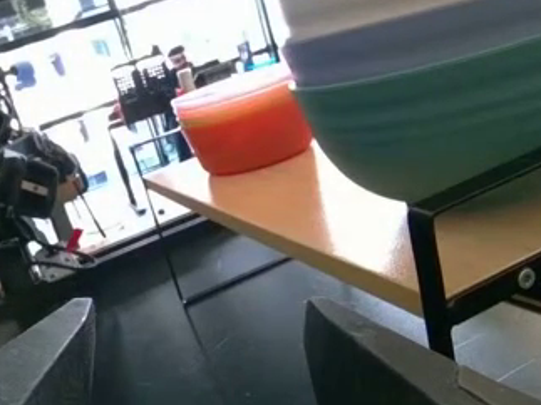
### From this vantage point, how far off is the spot at pixel (x=327, y=109)?
A) 133 mm B) 255 mm
B)

### How far is the spot at pixel (x=384, y=210) from me, looking through this camera?
A) 397 mm B) 280 mm
B)

### What is the true 3D distance from the spot at pixel (x=324, y=310) to the spot at pixel (x=92, y=114)?
A) 3528 mm B) 7542 mm
A)

### What's the distance to the spot at pixel (x=357, y=72) from the camera position?
A) 483 mm B) 109 mm C) 229 mm
C)

### Find which of the spot at pixel (x=454, y=384) and the spot at pixel (x=324, y=310) lies farther from the camera.
A) the spot at pixel (x=324, y=310) B) the spot at pixel (x=454, y=384)
A)

### Range to the spot at pixel (x=469, y=199)?
A) 276 mm B) 192 mm
B)

### What's the camera depth reading for the spot at pixel (x=92, y=114)?
A) 21750 mm B) 11702 mm C) 3387 mm D) 6296 mm
C)

